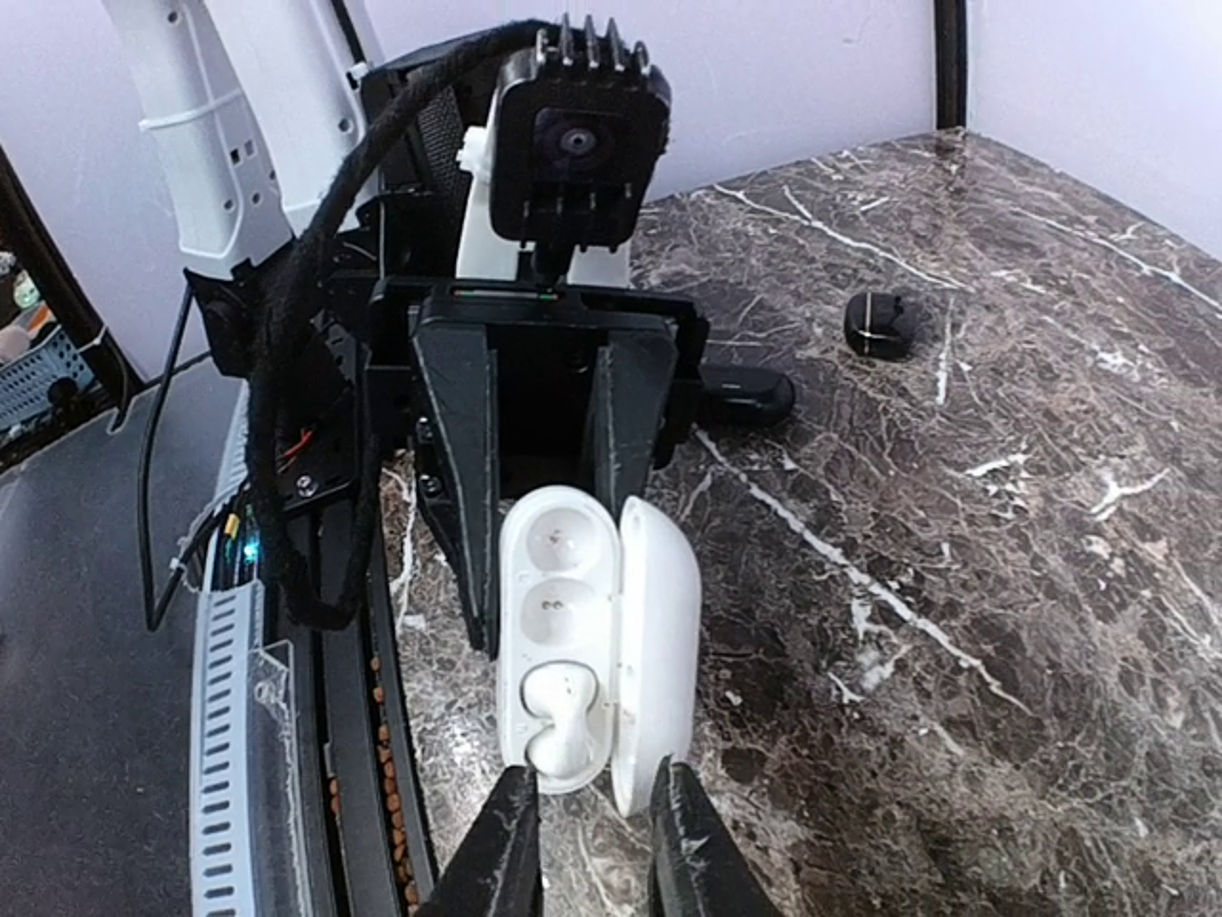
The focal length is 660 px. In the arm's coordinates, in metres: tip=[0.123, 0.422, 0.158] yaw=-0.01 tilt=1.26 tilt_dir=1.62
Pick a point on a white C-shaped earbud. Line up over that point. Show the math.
White C-shaped earbud: at (558, 688)
Where the gripper would land: (676, 903)
Gap right in the picture ≈ -0.010 m
Gap up in the picture ≈ 0.029 m
Picture right, in the arm's axes = (cos(yaw), sin(yaw)) = (cos(-0.01), sin(-0.01)) = (1.000, -0.010)
Picture up, in the arm's axes = (-sin(yaw), cos(yaw)) = (0.010, 1.000)
Move = gap right × picture right + gap up × picture up = -0.010 × (1.000, -0.010) + 0.029 × (0.010, 1.000) = (-0.010, 0.029) m
Target = tip + move = (0.123, 0.422) + (-0.010, 0.029) = (0.113, 0.451) m
Length of the move = √((-0.010)² + 0.029²) = 0.031 m
Lined up to begin with (within 0.02 m)? 0.031 ≥ 0.02, so no
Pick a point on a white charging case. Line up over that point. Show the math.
White charging case: at (600, 600)
Where the gripper would land: (676, 903)
Gap right in the picture ≈ 0.000 m
Gap up in the picture ≈ 0.043 m
Picture right, in the arm's axes = (cos(yaw), sin(yaw)) = (cos(-0.01), sin(-0.01)) = (1.000, -0.010)
Picture up, in the arm's axes = (-sin(yaw), cos(yaw)) = (0.010, 1.000)
Move = gap right × picture right + gap up × picture up = 0.000 × (1.000, -0.010) + 0.043 × (0.010, 1.000) = (0.000, 0.043) m
Target = tip + move = (0.123, 0.422) + (0.000, 0.043) = (0.123, 0.465) m
Length of the move = √(0.000² + 0.043²) = 0.043 m
Lined up to begin with (within 0.02 m)? 0.043 ≥ 0.02, so no
